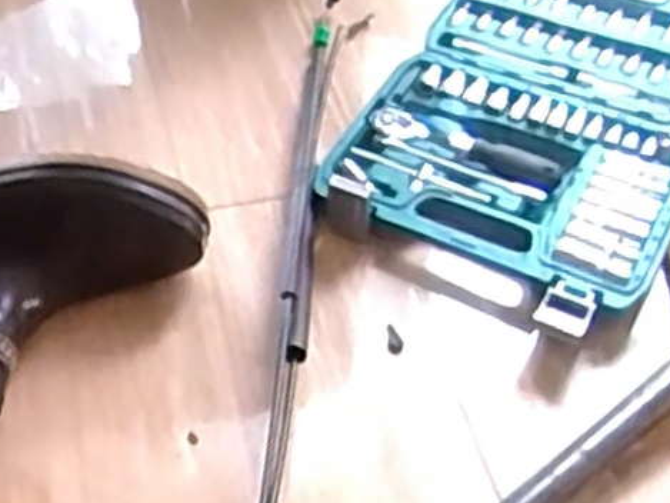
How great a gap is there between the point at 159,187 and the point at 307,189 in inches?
5.60

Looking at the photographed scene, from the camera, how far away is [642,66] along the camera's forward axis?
3.053ft

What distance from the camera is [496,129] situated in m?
0.865

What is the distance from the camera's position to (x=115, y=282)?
72.7 centimetres

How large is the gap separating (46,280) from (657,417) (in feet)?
1.351

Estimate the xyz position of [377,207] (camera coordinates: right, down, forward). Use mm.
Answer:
(31, -32, 773)

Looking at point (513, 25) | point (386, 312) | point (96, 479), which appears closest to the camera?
point (96, 479)

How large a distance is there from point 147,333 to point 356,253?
16.7cm

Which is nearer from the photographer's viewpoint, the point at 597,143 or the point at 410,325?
the point at 410,325

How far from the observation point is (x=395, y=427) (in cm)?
69.3

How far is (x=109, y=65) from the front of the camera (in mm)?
1329

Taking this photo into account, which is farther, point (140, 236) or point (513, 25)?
point (513, 25)

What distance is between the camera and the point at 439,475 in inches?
26.28

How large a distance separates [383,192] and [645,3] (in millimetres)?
362

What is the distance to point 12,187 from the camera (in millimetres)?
695

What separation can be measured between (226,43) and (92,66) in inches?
17.17

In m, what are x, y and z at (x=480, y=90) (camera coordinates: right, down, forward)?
(0.122, -0.135, 0.889)

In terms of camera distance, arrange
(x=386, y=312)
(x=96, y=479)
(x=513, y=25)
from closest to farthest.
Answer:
1. (x=96, y=479)
2. (x=386, y=312)
3. (x=513, y=25)

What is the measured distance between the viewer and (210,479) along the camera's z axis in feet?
2.155

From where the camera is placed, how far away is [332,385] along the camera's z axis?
71.5 centimetres

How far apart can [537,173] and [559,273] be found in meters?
0.112

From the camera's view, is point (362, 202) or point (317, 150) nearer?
point (362, 202)

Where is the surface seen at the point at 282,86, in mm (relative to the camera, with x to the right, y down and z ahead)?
(-46, -143, 915)
